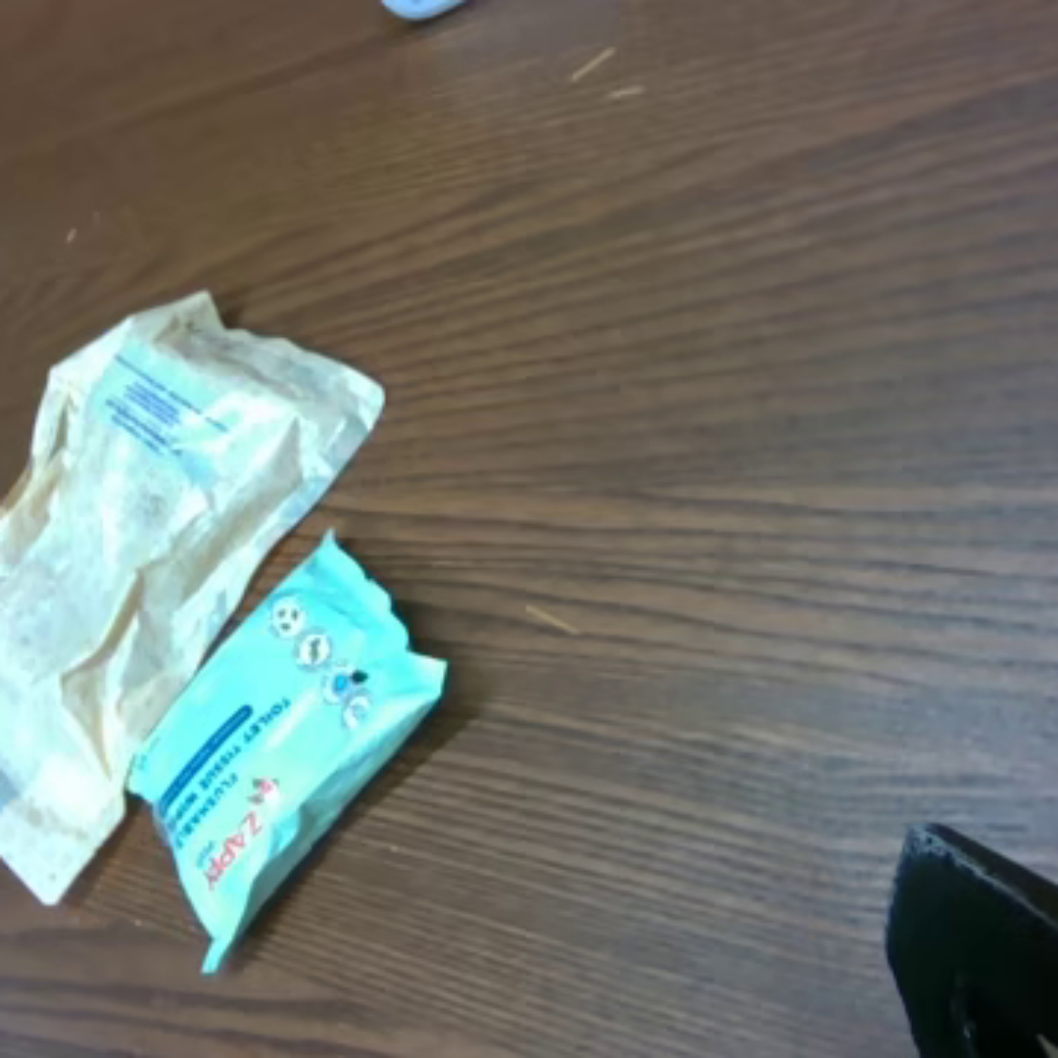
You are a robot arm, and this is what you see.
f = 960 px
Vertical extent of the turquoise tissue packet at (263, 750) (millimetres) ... 34
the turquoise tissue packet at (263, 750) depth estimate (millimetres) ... 298
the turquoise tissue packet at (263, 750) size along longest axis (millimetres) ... 107
